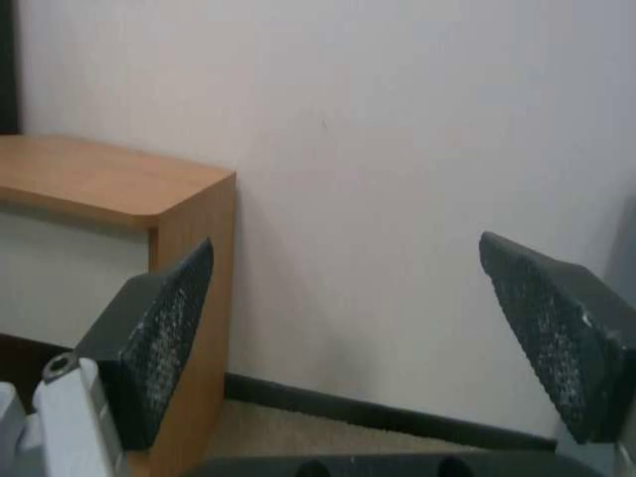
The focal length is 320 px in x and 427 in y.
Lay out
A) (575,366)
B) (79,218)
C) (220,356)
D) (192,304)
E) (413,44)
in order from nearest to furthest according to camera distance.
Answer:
(575,366)
(192,304)
(79,218)
(413,44)
(220,356)

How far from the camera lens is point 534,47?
619 mm

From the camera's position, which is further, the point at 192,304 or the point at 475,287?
the point at 475,287

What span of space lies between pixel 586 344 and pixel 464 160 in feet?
2.20

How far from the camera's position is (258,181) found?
717 mm

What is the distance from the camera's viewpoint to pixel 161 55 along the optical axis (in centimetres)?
65.9

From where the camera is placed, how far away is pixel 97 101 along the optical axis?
0.69m

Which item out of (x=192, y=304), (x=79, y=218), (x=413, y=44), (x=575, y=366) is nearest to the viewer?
(x=575, y=366)

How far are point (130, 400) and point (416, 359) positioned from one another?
821 millimetres

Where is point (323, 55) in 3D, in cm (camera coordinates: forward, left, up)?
(64.5, -1.0, 27.4)

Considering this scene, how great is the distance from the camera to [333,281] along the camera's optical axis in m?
0.77

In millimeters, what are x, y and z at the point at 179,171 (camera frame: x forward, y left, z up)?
(610, 264, 94)

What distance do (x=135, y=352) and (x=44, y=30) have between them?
2.795ft

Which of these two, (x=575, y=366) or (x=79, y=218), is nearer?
(x=575, y=366)

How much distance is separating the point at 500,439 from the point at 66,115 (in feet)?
3.93

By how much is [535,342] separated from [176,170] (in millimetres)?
630

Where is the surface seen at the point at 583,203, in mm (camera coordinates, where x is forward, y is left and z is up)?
(696, -579, 55)

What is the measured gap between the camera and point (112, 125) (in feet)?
2.28

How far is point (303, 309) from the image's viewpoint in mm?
790

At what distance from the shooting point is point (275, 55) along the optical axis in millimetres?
649

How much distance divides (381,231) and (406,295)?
0.456ft

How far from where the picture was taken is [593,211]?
0.70 meters

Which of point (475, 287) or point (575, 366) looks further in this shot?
point (475, 287)
